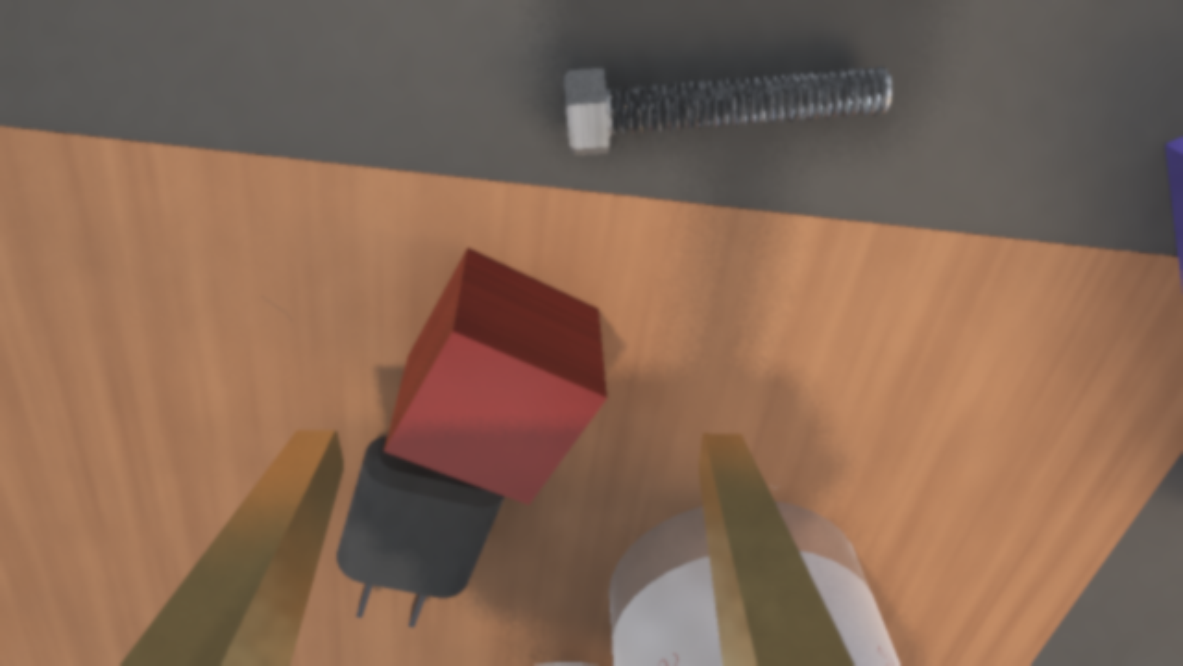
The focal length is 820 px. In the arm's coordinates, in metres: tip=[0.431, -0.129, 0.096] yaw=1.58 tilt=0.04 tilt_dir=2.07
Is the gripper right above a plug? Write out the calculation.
Plug: pixel (413, 530)
Spot straight below the gripper: (521, 432)
Offset right in the picture ≈ -0.024 m
Offset up in the picture ≈ -0.038 m
Picture right, in the arm's axes = (cos(yaw), sin(yaw)) = (cos(1.58), sin(1.58)) = (-0.009, 1.000)
Picture up, in the arm's axes = (-sin(yaw), cos(yaw)) = (-1.000, -0.009)
Move = offset right × picture right + offset up × picture up = -0.024 × (-0.009, 1.000) + (-0.038) × (-1.000, -0.009) = (0.038, -0.024) m
Goal = tip + move = (0.431, -0.129) + (0.038, -0.024) = (0.469, -0.153) m
Distance to move = √(0.038² + (-0.024)²) = 0.045 m
Lined up (within 0.02 m)? 0.045 ≥ 0.02, so no
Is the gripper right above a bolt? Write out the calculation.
Bolt: pixel (718, 102)
Spot straight below the gripper: (521, 432)
Offset right in the picture ≈ 0.032 m
Offset up in the picture ≈ 0.052 m
Picture right, in the arm's axes = (cos(yaw), sin(yaw)) = (cos(1.58), sin(1.58)) = (-0.009, 1.000)
Picture up, in the arm's axes = (-sin(yaw), cos(yaw)) = (-1.000, -0.009)
Move = offset right × picture right + offset up × picture up = 0.032 × (-0.009, 1.000) + 0.052 × (-1.000, -0.009) = (-0.052, 0.032) m
Goal = tip + move = (0.431, -0.129) + (-0.052, 0.032) = (0.379, -0.097) m
Distance to move = √((-0.052)² + 0.032²) = 0.061 m
Lined up (within 0.02 m)? 0.061 ≥ 0.02, so no
